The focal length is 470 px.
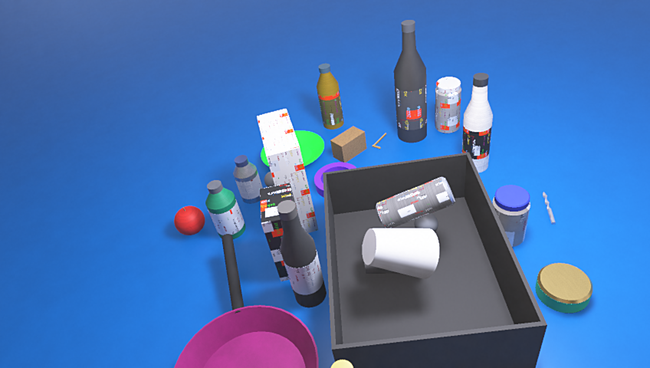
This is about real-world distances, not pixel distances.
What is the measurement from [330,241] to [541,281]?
0.36 meters

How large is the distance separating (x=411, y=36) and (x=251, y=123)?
0.56 m

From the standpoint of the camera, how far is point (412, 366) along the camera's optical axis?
0.70 metres

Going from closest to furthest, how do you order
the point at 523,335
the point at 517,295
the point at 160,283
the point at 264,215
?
the point at 523,335 < the point at 517,295 < the point at 264,215 < the point at 160,283

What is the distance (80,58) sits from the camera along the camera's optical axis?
1996mm

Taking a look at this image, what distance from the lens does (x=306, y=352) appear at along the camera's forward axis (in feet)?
2.55

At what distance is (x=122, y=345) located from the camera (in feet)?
2.84

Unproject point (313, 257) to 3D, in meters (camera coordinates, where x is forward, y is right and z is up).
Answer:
(0.799, -0.019, -0.125)

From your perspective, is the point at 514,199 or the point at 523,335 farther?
the point at 514,199

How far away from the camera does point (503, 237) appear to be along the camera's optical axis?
0.77 meters

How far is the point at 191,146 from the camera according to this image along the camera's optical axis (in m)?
1.35

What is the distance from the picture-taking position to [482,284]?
2.772ft

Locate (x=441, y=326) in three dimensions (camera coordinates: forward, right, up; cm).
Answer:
(79.4, 19.8, -24.2)

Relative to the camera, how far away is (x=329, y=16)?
1933mm

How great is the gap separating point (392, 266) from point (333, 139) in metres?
0.49

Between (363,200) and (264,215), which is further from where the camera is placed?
(363,200)

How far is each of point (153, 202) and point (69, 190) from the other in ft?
0.92

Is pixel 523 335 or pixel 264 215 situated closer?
pixel 523 335

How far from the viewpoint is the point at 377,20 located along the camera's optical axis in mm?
1828

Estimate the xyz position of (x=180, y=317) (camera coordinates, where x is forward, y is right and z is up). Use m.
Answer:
(0.896, -0.276, -0.254)

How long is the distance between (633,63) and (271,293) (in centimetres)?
119.7

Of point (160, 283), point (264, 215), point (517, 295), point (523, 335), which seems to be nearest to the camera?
point (523, 335)

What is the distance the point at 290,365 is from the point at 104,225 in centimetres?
62.9
